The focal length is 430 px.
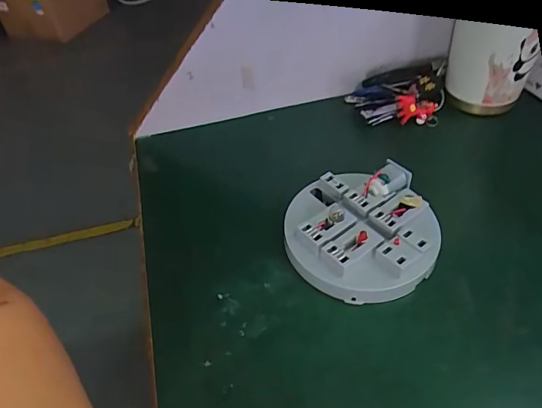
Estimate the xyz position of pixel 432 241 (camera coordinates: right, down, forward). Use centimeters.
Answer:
(10.3, 2.4, 27.5)

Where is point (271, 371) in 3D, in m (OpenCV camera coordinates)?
(0.000, 0.096, 0.249)

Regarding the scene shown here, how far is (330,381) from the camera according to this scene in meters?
0.246

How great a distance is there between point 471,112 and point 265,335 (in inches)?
11.73

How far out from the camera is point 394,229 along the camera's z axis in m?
0.284

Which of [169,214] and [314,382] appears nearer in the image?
[314,382]

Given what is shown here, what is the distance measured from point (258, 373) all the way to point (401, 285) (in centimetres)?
10.1

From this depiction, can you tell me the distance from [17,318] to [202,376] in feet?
0.410

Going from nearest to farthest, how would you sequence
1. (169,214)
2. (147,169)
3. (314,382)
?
(314,382) < (147,169) < (169,214)

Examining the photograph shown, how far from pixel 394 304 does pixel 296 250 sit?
0.070m

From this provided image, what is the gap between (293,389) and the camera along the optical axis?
244 millimetres

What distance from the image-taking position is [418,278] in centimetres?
27.2

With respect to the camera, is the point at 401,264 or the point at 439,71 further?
the point at 439,71

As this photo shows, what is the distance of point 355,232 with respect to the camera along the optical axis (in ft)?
0.939

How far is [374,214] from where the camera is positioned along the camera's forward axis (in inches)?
11.66

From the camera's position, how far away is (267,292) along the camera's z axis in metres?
0.281

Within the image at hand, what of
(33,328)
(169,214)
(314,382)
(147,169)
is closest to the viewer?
(314,382)

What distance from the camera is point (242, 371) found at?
9.81 inches

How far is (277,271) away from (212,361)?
2.80 inches

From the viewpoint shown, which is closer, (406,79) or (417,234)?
(417,234)

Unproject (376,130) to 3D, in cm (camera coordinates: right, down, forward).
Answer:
(9.8, -6.7, 40.0)

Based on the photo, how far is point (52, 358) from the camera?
0.262 meters

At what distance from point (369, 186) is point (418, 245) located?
56mm
